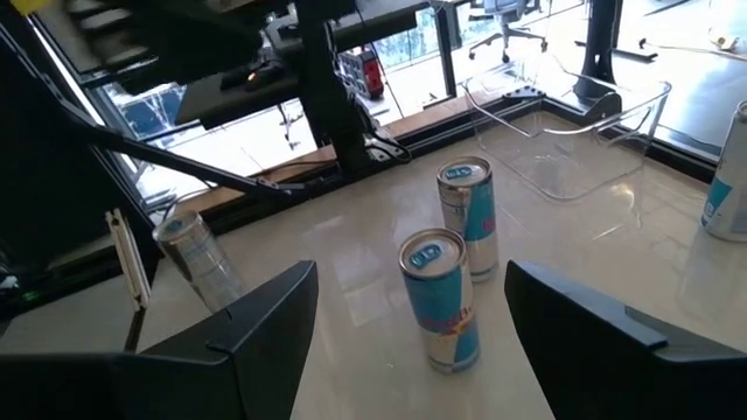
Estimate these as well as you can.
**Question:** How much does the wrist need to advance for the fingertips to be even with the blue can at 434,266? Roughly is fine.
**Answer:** 150 millimeters

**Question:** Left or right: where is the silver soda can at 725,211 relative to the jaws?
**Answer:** right

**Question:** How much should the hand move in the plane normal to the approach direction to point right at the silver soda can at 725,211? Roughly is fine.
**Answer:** 330 millimeters right, 75 millimeters down

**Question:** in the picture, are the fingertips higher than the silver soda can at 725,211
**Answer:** no

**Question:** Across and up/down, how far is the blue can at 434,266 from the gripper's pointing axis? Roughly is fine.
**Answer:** 29 millimeters right, 80 millimeters down

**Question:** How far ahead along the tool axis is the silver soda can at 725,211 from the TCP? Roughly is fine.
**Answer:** 251 millimeters

